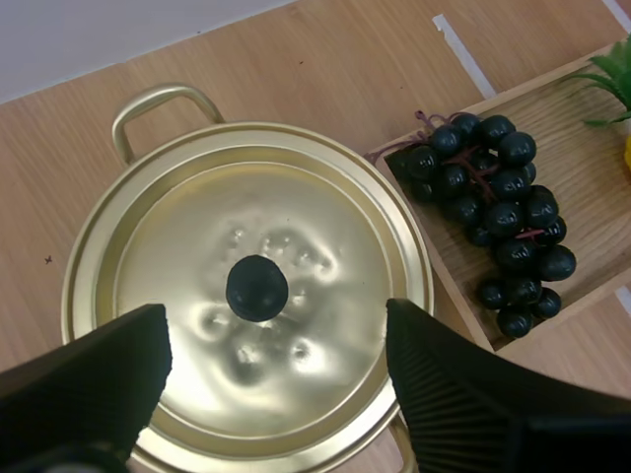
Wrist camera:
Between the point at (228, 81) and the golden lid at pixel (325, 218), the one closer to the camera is the golden lid at pixel (325, 218).
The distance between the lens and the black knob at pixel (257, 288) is 6.1 in.
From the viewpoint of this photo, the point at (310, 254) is 7.5 in away.
